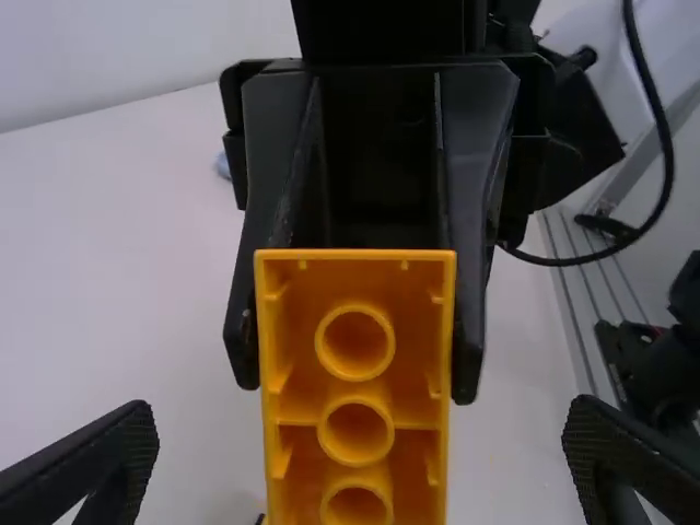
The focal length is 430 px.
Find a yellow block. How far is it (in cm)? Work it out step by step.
Pixel: (356, 322)
Edges: (261, 387), (450, 387)
Size in the image = 450 - 261 = 189 px
Real size ≈ 3.2 cm
Distance from the camera = focal length · real size / size in the image = 430 · 3.2 / 189 = 7.3 cm
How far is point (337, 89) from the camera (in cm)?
12.2
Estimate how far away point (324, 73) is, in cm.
12.0
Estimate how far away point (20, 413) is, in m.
0.246
